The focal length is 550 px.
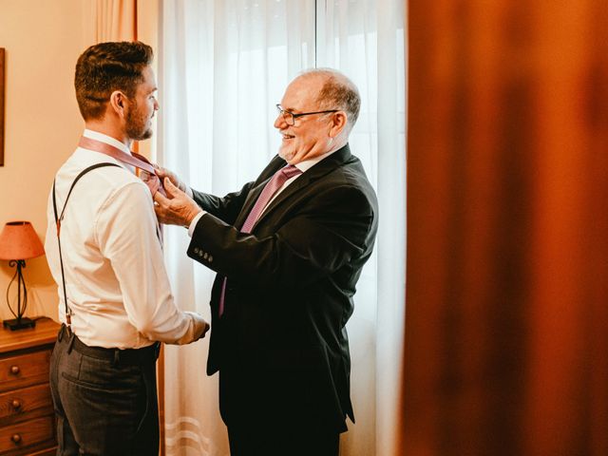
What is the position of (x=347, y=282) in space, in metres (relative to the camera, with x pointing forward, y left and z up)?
(1.58, -0.12, -0.16)

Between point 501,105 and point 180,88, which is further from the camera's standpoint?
point 180,88

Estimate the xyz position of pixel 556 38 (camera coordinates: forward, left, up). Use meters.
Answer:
(1.18, -0.54, 0.40)

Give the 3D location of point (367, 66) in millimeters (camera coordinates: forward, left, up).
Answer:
(1829, -208, 531)

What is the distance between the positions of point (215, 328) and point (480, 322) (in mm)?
748

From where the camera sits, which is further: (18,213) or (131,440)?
(18,213)

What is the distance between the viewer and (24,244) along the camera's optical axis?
261 cm

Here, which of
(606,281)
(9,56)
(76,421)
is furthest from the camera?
(9,56)

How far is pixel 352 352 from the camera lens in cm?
194

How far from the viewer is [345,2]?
186cm

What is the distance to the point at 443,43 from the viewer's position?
1379mm

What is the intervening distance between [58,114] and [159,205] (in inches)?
70.3

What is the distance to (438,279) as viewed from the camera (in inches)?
55.9

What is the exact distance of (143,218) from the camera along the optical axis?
1320 millimetres

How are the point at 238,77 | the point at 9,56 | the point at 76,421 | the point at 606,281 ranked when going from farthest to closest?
the point at 9,56 > the point at 238,77 > the point at 76,421 > the point at 606,281

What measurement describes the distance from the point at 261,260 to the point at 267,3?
1167 millimetres

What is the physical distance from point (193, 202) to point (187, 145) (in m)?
0.99

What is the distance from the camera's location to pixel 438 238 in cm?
142

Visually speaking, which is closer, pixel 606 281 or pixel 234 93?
pixel 606 281

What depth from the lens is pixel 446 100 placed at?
4.53ft

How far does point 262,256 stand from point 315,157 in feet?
1.17

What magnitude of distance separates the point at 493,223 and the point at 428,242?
0.18m

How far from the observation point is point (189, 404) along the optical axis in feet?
8.24
